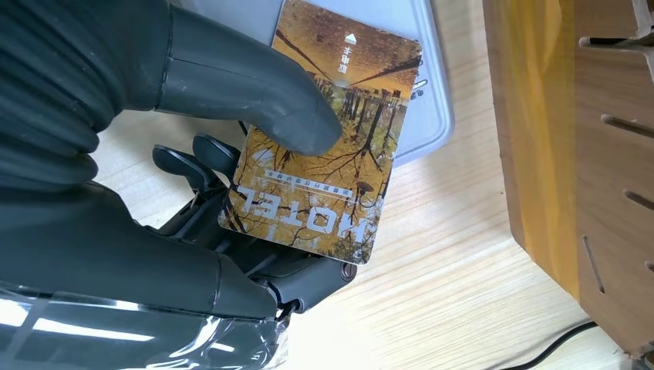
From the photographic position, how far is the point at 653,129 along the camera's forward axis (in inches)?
4.31

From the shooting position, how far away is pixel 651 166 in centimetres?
11.5
